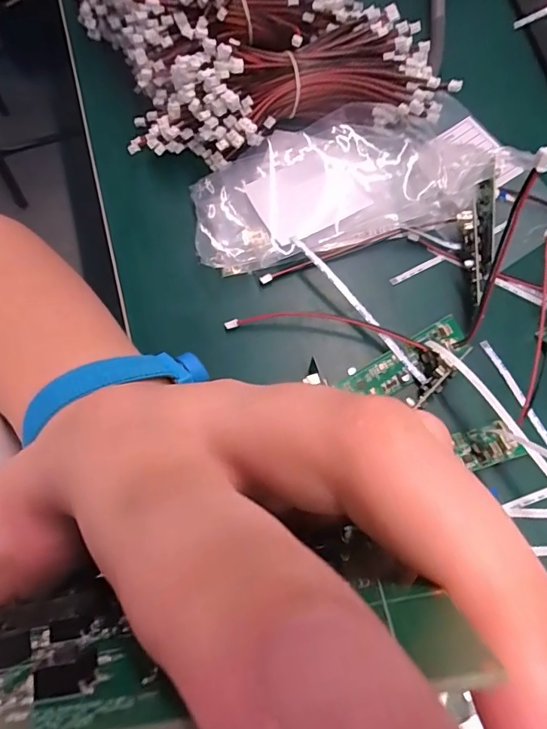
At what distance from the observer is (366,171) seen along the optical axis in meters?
0.305

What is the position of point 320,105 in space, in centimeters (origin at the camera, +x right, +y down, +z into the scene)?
(3.1, -17.1, 31.5)

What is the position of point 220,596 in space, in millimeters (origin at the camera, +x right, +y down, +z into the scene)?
(-9, 38, 82)

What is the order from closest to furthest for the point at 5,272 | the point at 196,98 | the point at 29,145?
the point at 5,272
the point at 196,98
the point at 29,145

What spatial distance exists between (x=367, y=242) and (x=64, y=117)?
1277 millimetres

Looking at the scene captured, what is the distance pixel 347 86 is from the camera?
1.009 feet

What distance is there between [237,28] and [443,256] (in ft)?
0.668

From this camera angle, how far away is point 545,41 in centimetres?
34.2

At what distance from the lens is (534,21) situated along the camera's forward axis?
334 millimetres

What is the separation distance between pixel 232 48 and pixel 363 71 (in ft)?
0.276

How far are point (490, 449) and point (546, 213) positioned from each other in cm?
15.4

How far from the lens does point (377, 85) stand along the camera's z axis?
0.304m

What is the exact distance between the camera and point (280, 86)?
30.3 cm

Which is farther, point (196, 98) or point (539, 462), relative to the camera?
point (196, 98)

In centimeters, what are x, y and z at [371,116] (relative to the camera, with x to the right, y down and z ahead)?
(6.4, -16.2, 31.3)

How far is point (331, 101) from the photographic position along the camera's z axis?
31.0 centimetres

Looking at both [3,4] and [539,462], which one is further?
[3,4]

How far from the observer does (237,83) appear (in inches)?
11.29

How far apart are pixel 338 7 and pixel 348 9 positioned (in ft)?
0.051

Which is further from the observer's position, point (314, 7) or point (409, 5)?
point (409, 5)

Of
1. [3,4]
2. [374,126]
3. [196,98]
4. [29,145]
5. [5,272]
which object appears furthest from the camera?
[29,145]

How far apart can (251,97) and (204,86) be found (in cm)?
2.9

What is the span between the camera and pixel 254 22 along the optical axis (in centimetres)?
31.9
